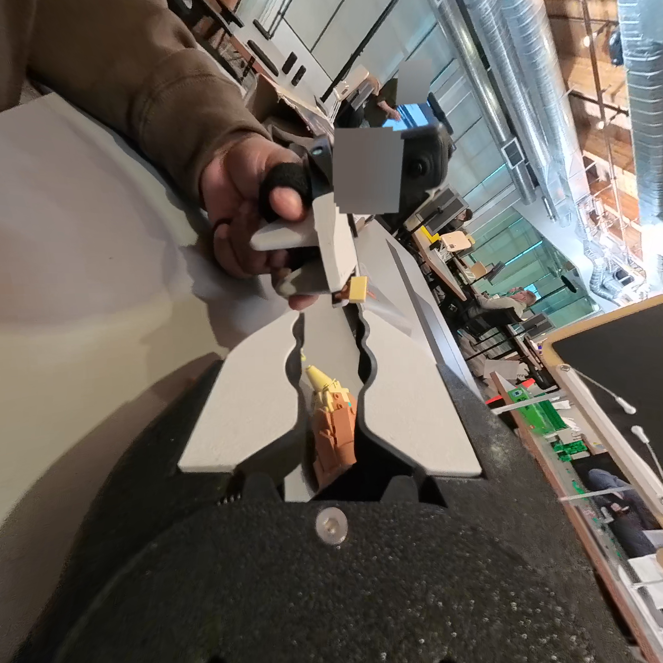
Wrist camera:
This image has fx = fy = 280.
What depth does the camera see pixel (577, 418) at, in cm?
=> 210 centimeters.
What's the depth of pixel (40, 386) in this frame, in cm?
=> 12 centimeters.
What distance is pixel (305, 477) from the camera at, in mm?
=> 187 millimeters.
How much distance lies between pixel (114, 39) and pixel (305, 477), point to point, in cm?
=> 33 centimeters.
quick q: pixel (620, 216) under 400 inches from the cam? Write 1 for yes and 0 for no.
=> 1
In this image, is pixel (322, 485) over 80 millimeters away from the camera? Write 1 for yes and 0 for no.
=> 1
